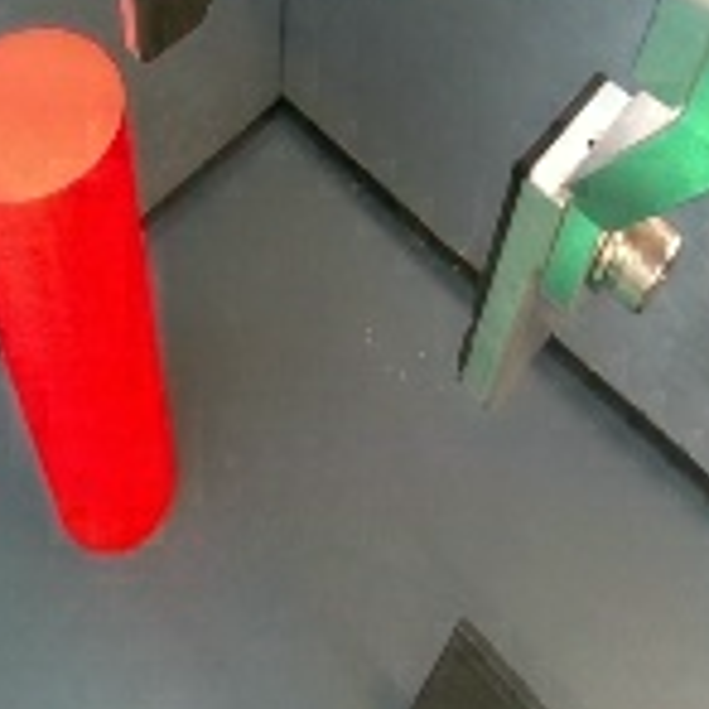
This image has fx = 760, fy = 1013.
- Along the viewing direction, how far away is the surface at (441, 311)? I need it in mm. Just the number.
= 360
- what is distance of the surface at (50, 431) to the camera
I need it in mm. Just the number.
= 232
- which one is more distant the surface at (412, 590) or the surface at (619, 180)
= surface at (412, 590)
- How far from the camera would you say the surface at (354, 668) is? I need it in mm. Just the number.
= 282
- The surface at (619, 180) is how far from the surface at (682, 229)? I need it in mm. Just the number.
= 245
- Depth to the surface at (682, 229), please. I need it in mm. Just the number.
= 327
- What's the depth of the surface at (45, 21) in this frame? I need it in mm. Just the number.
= 324
